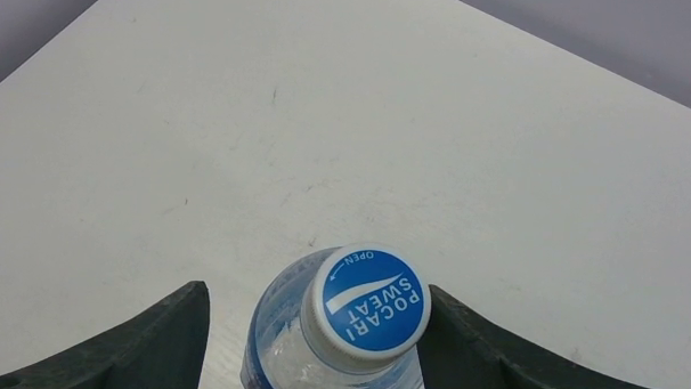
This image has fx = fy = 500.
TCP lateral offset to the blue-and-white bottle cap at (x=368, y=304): 14 millimeters to the right
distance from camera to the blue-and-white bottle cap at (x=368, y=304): 116 millimeters
